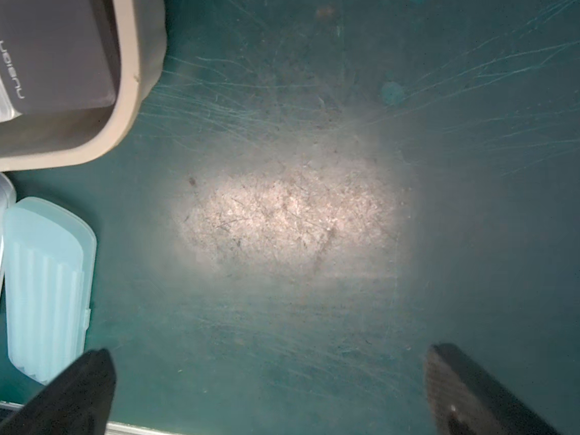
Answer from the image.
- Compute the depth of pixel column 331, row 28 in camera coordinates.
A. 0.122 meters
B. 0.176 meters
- B
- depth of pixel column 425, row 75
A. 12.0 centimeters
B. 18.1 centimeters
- B
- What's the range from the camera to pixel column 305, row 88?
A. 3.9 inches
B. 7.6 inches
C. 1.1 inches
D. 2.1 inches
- B
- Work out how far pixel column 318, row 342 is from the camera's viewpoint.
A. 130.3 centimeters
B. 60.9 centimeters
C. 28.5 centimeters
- C
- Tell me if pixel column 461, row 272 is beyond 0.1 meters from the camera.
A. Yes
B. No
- A
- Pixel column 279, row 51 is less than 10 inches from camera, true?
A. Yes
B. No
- A
